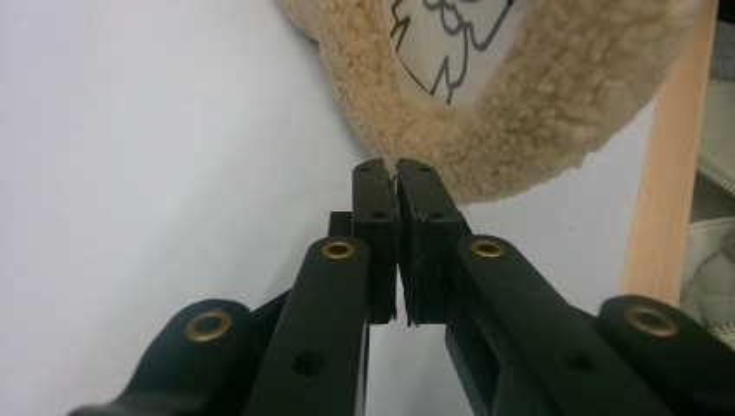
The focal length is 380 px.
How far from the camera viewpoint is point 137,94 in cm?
17.0

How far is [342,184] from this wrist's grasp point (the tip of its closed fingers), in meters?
0.050

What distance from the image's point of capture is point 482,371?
71 millimetres

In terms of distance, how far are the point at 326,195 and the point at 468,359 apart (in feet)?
0.305

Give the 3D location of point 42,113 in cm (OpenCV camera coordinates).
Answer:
(-14.1, -4.1, 16.2)

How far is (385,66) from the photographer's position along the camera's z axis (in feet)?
0.448

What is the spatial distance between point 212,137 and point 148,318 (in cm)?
7.6

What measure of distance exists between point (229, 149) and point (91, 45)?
0.096 meters

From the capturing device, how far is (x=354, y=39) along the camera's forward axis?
141 mm

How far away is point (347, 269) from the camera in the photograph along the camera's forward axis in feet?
0.233

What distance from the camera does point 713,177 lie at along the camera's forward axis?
0.637ft

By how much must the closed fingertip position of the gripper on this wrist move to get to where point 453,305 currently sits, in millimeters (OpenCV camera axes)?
(14, 26, -24)

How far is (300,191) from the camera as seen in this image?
6.00 inches

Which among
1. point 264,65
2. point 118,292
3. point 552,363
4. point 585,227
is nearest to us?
point 552,363

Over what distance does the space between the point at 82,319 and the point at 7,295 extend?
0.092 feet

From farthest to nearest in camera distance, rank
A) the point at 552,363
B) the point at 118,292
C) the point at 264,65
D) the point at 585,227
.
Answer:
the point at 264,65
the point at 585,227
the point at 118,292
the point at 552,363

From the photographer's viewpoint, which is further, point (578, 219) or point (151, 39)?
point (151, 39)

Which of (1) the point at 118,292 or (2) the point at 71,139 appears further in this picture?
(2) the point at 71,139

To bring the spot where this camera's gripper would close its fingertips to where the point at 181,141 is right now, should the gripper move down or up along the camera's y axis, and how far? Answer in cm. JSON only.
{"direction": "up", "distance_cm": 2.4}

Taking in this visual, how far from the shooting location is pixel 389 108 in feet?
0.440

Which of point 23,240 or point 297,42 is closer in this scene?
point 23,240

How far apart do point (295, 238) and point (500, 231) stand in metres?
0.080

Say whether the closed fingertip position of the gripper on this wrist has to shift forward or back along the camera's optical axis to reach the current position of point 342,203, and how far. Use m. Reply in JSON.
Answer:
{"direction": "forward", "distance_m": 0.043}

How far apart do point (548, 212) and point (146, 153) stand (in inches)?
6.64

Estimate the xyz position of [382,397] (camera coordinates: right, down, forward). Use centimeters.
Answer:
(0.5, 6.1, 12.1)

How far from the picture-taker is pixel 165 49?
0.600 feet

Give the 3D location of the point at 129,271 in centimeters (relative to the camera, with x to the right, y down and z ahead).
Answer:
(-8.6, 2.3, 13.4)
